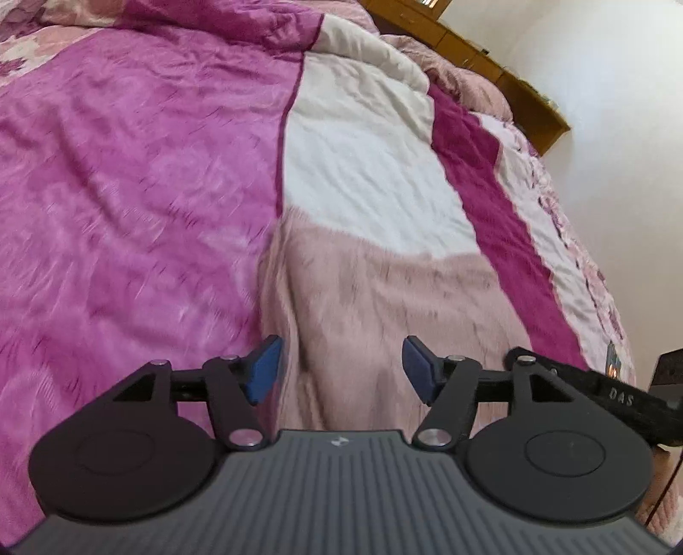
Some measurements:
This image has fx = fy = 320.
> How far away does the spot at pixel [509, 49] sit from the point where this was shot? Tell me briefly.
Roughly 2169 mm from the viewpoint.
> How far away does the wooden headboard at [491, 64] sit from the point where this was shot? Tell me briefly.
Roughly 1805 mm from the viewpoint.
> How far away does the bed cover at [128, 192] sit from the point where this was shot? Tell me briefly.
Roughly 210 mm from the viewpoint.
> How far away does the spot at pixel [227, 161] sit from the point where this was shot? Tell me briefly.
Roughly 288 mm from the viewpoint.
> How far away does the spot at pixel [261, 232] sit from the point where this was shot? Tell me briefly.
Roughly 257 mm from the viewpoint.
